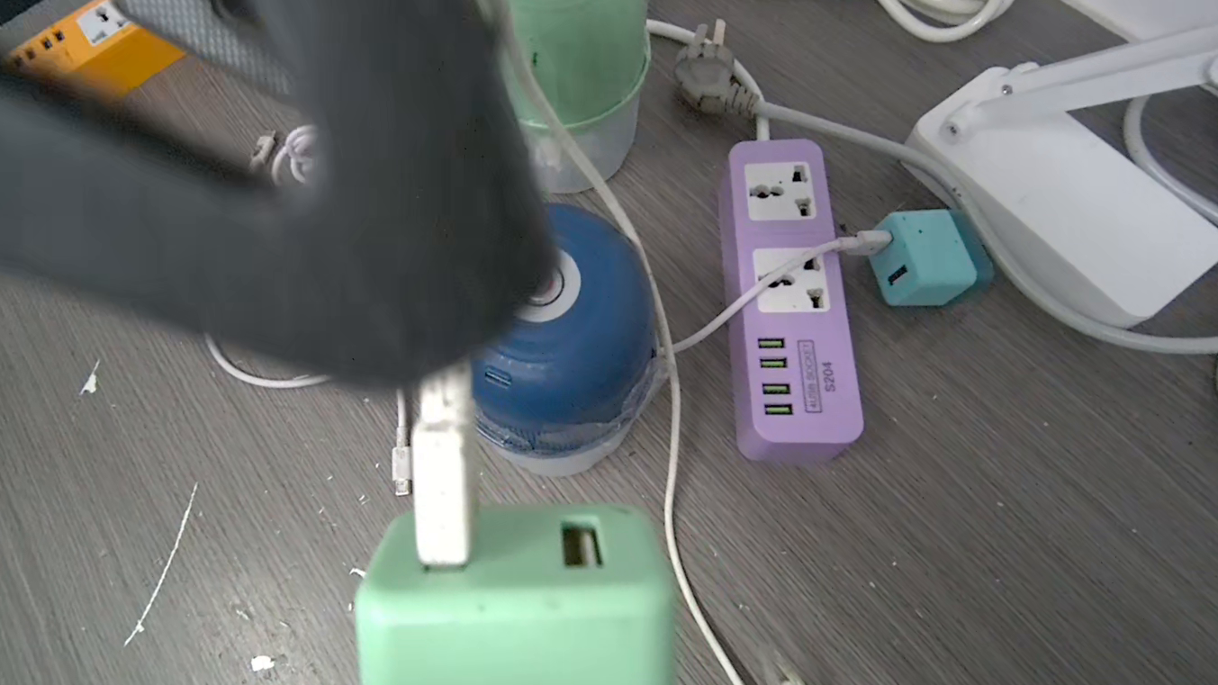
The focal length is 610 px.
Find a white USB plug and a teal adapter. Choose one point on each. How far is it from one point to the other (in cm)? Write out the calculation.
White USB plug: at (439, 479), depth ≈ 7.3 cm
Teal adapter: at (923, 257), depth ≈ 29.0 cm
Difference in the image plane ≈ 20.8 cm
Depth difference = 29.0 - 7.3 = 21.7 cm
Total distance = sqrt(difference in the image plane^2 + depth difference^2) = sqrt(20.8^2 + 21.7^2) = 30.1 cm
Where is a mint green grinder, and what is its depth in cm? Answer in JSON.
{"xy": [566, 20], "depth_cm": 26.6}
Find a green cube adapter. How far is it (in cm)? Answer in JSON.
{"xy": [515, 683], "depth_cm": 7.0}
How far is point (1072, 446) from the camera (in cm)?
28.7
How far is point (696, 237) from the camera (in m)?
0.349
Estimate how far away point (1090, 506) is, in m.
0.277
